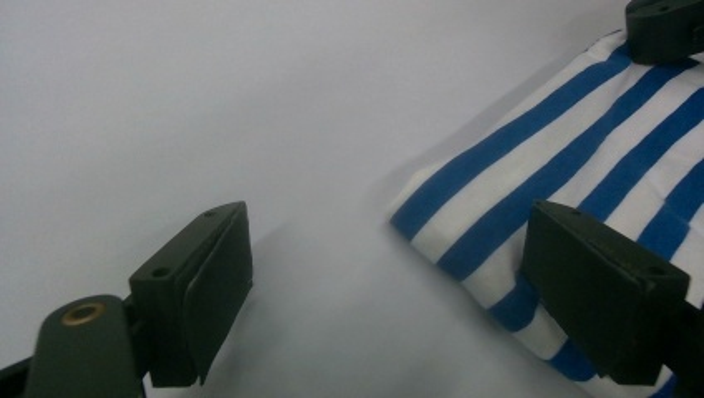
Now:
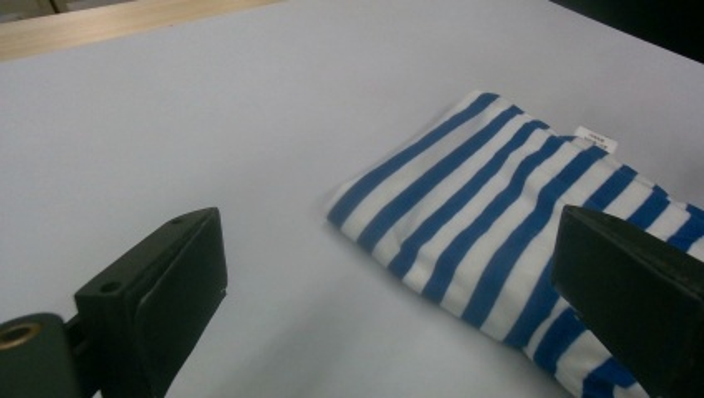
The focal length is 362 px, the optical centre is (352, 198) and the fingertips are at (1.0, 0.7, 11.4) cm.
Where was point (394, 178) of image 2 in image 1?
[501, 166]
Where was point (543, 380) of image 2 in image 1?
out of view
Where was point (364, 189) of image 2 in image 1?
[451, 183]
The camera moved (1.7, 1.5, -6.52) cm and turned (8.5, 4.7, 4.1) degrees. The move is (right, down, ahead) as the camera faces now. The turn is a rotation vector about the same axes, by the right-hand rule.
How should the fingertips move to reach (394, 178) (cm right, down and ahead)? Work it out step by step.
Same point in image 1: (501, 166)
Lens distortion: small
With the camera's turn undone = (501, 166) rotated by (-8.5, -4.7, -4.1) degrees = (466, 211)
Shift in x = 466 - 394 = 72 px
Pixels from centre = 466 - 352 = 114 px
Depth = (focal length * move right - pixels from centre * move ahead) / shift = (362 * 1.7 - 114 * (-6.52)) / 72 = (615.4 - (-743.28)) / 72 = 1358.68 / 72 = 18.9 cm
Right of the camera = (x - centre x) * depth / focal length = (394 - 352) * 18.9 / 362 = 2.2 cm
Down from the camera = (y - centre y) * depth / focal length = (178 - 198) * 18.9 / 362 = -1.0 cm
Offset = (right, down, depth) - fingertips = (2.2, -1.0, 18.9) - (1.0, 0.7, 11.4) = (1.2, -1.7, 7.5) cm
Would closing now pinch that exact spot? no
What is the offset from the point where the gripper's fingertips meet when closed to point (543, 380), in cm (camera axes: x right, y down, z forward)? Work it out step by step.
Same point in image 1: out of view, so can't triangulate
Estimated depth ~ 14.4 cm
Right of the camera = (x - centre x) * depth / focal length = (543 - 352) * 14.4 / 362 = 7.6 cm
Down from the camera = (y - centre y) * depth / focal length = (380 - 198) * 14.4 / 362 = 7.2 cm
Offset = (right, down, depth) - fingertips = (7.6, 7.2, 14.4) - (1.0, 0.7, 11.4) = (6.6, 6.5, 3.0) cm
Would closing now pinch that exact spot? no
